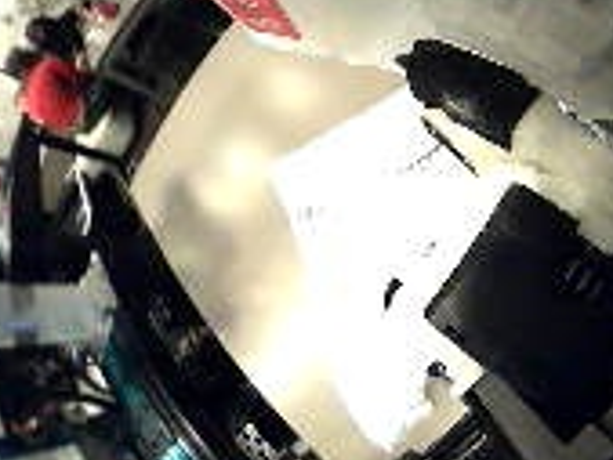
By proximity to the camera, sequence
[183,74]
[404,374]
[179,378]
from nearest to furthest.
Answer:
1. [404,374]
2. [179,378]
3. [183,74]

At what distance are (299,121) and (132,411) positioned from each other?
52.2 cm

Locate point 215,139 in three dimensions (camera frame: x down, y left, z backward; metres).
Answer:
(-0.134, 0.138, -0.395)

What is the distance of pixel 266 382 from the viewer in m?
0.306

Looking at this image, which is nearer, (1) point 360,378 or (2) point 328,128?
(1) point 360,378

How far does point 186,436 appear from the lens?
30.4cm

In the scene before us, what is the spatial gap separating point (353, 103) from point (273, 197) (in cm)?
14.5

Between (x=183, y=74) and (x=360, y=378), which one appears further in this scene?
(x=183, y=74)

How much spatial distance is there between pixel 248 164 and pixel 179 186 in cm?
14.3

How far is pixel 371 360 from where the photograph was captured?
0.696 ft

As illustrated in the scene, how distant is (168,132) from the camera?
46.3 cm

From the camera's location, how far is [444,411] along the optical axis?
211 mm

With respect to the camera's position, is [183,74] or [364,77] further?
[183,74]

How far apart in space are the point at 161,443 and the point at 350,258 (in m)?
0.401

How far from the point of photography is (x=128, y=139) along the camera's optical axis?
1671 mm

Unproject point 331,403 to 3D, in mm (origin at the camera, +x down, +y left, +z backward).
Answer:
(188, -23, -266)

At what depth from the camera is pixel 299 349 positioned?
0.291m

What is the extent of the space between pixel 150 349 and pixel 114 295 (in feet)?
0.378

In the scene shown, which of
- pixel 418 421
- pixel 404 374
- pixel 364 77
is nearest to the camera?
pixel 404 374

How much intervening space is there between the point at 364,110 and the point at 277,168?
0.385 feet

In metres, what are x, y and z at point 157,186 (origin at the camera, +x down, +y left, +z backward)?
(-0.075, 0.262, -0.454)

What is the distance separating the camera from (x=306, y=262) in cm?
28.8

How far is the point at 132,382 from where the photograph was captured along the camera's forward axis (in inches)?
14.46
